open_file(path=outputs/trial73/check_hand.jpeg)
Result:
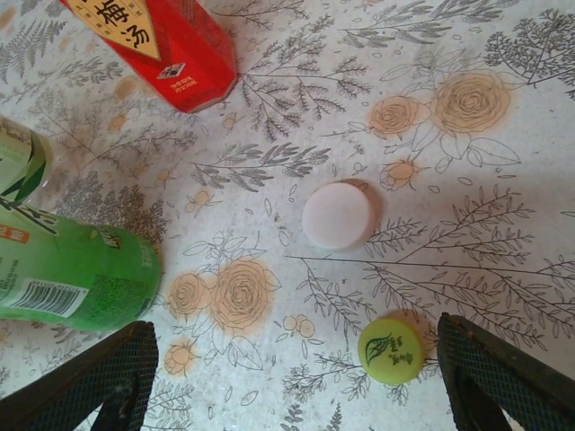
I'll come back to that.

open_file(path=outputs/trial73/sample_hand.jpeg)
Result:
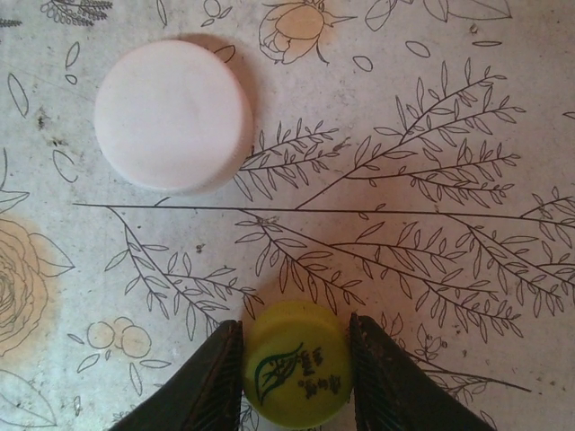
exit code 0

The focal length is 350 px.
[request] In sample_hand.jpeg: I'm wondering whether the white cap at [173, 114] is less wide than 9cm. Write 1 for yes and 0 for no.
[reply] 1
